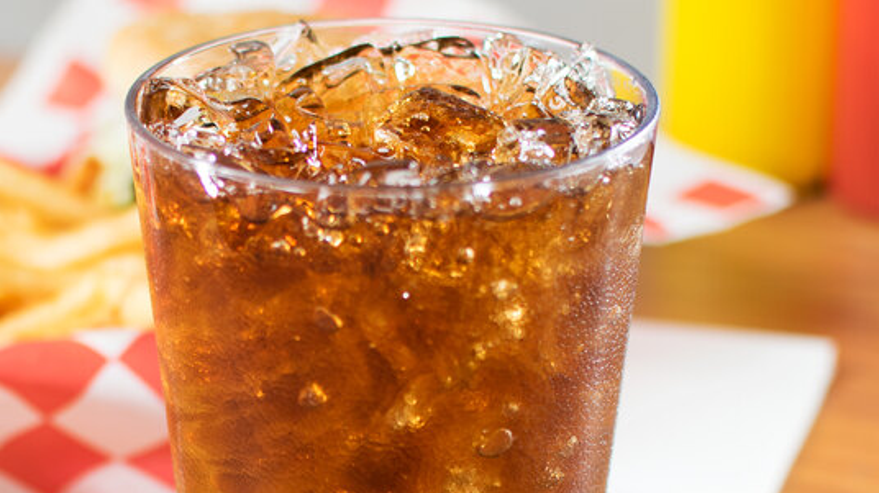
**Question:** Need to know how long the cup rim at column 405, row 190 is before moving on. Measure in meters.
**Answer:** It's 0.082 m long.

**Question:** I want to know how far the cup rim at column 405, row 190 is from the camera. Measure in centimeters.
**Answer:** Roughly 33.7 cm.

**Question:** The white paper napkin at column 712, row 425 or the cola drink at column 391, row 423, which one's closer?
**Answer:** Closer: the cola drink

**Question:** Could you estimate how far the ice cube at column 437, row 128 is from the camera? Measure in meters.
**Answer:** 0.367 m from the camera.

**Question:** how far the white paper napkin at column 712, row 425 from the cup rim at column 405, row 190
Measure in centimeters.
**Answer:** About 24.7 cm, straight-line.

